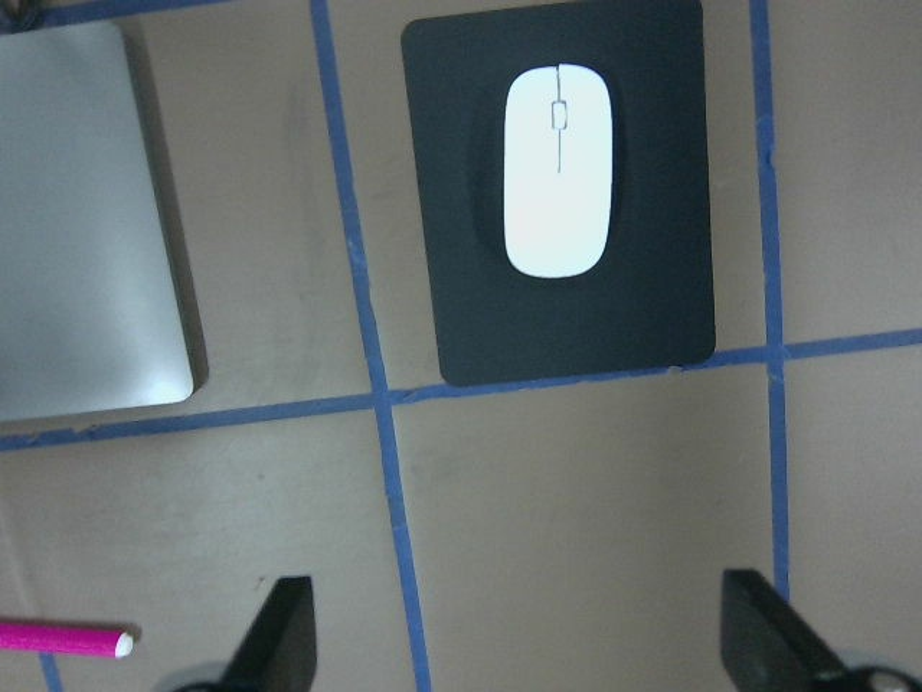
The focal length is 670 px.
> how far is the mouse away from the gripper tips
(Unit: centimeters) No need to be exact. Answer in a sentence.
It measures 26 centimetres.
